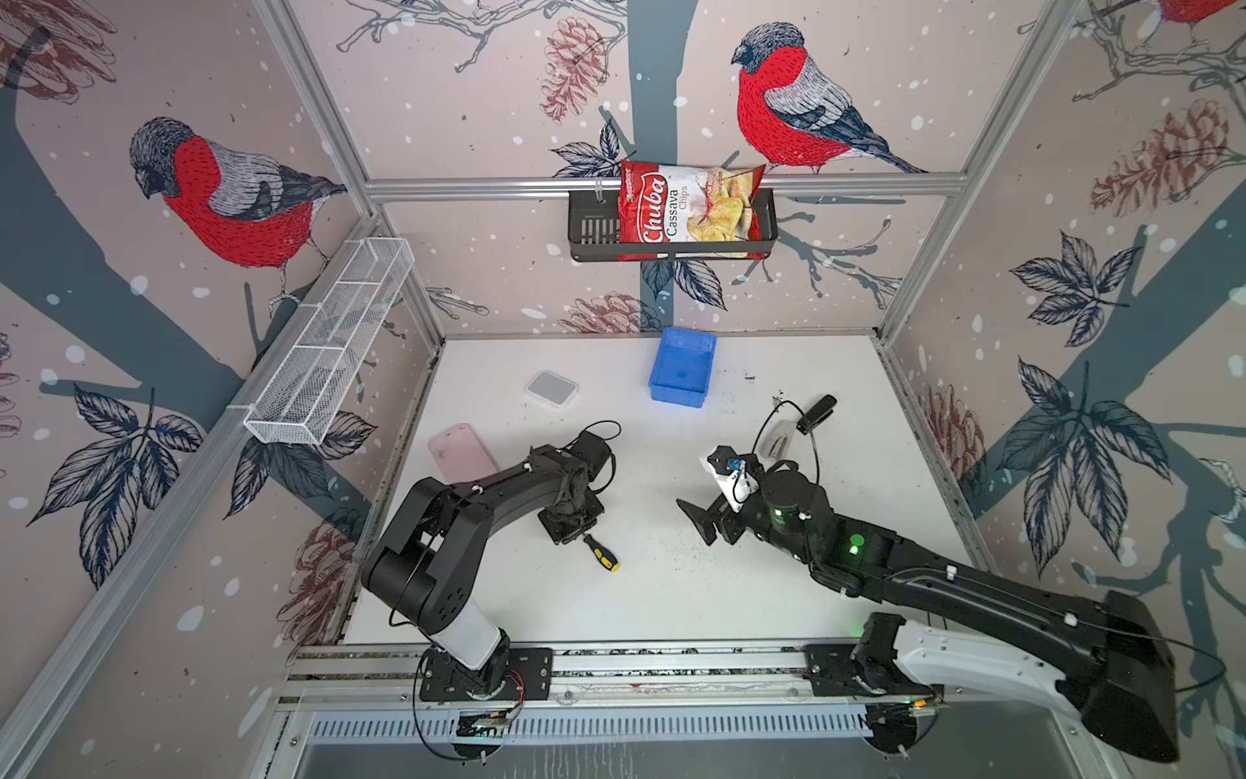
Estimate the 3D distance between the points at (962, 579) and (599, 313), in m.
0.93
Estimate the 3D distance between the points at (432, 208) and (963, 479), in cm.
126.2
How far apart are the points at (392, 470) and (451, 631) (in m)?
0.61
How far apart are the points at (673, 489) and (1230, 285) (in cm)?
80.5
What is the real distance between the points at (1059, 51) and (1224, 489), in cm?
68.2
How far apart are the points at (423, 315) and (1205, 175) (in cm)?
136.6
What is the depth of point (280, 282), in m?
0.76
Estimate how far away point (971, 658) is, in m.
0.56
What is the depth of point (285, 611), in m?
0.75
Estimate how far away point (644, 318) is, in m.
1.25
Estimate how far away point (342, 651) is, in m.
0.78
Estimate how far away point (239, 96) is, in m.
0.78
